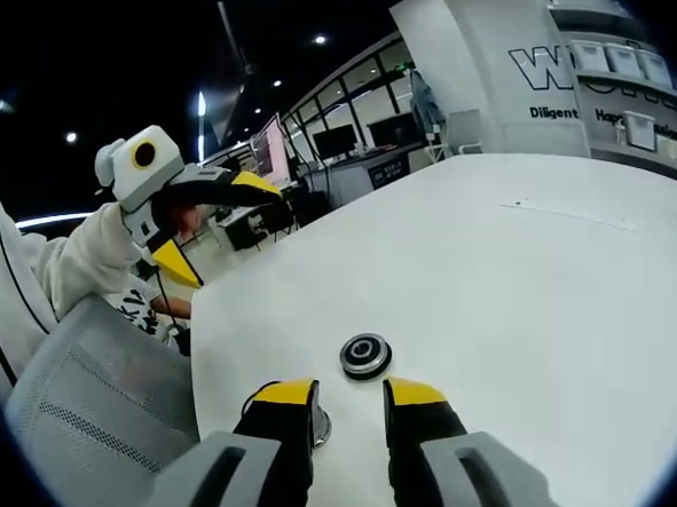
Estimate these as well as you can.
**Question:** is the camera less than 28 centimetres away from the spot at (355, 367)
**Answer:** yes

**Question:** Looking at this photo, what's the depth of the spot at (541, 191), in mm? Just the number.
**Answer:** 368

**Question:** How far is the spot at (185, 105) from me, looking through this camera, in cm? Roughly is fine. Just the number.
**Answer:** 276

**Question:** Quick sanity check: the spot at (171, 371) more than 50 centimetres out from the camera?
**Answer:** no

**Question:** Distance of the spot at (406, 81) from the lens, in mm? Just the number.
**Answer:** 2809

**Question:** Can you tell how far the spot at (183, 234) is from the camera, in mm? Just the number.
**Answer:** 228

